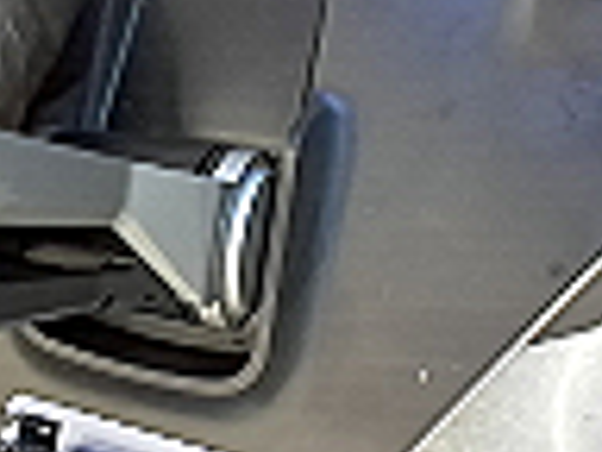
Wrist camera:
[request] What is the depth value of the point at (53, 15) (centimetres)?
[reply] 41.1 centimetres
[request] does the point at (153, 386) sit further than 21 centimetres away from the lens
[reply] yes
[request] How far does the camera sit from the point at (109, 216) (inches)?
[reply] 9.5 inches
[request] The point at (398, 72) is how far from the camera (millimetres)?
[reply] 404 millimetres
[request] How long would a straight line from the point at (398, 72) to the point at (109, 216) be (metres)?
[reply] 0.244 metres
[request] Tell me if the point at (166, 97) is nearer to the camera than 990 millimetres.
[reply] yes
